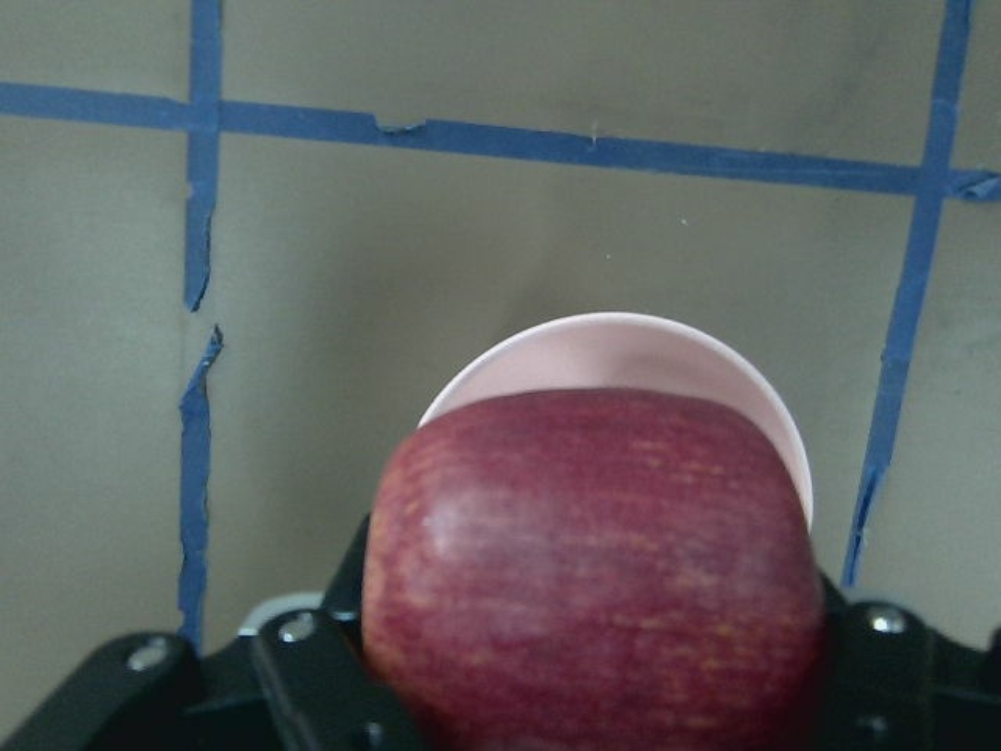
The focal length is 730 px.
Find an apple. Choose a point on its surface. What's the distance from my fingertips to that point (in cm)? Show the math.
Where the fingertips would meet: at (565, 550), depth ~ 15.9 cm
Apple: at (591, 578), depth ~ 10.4 cm
Ahead = object depth - fingertip depth = 10.4 - 15.9 = -5.5 cm
Right of the fingertips ~ 0.0 cm
Down from the fingertips ~ -0.9 cm
Total distance = sqrt(ahead**2 + right**2 + down**2) = sqrt((-5.5)**2 + 0.0**2 + (-0.9)**2) = 5.6 cm
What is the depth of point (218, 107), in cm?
23.2
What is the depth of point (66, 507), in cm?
25.3
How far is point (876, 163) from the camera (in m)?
0.245
